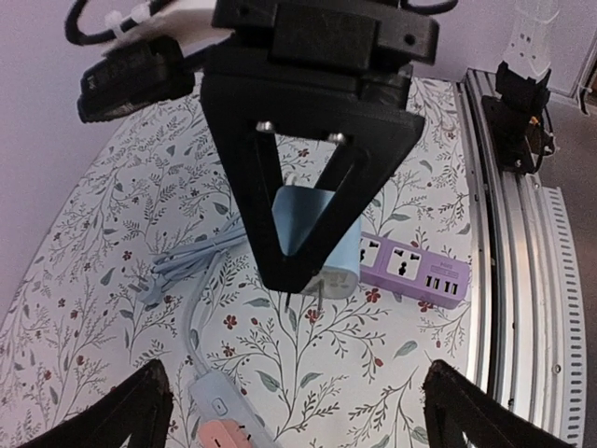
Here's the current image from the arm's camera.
1. In image coordinates, is the end effector's position left of the purple power strip?
A. Yes
B. No
A
2. As the picture shows it, must the floral cloth at (332, 378) be moved right or left so that it lines up with the unmoving gripper?
A. right
B. left
B
